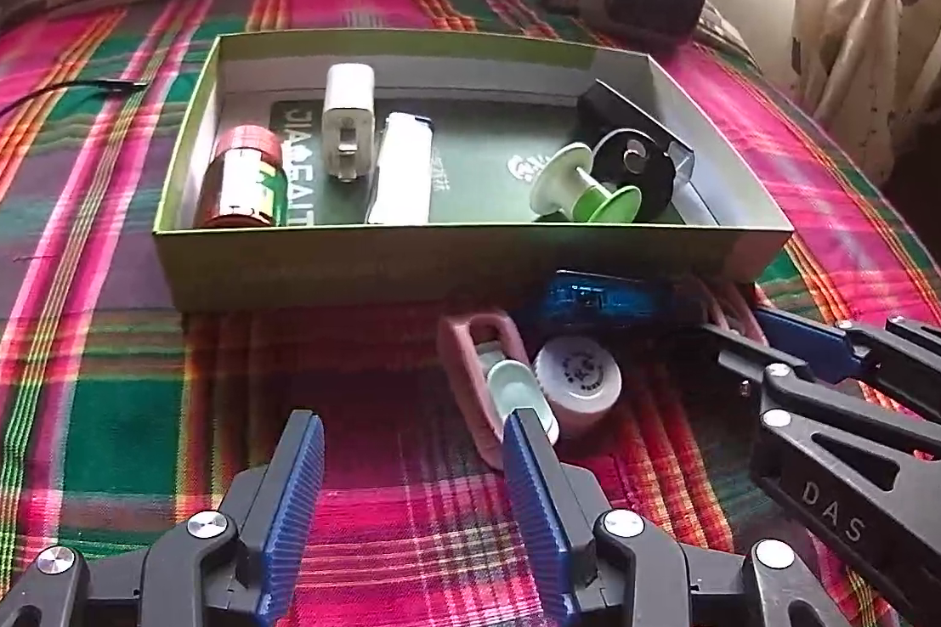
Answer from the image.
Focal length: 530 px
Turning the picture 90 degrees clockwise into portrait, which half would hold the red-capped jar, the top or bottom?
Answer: top
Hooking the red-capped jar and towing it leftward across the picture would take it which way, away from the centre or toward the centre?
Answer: away from the centre
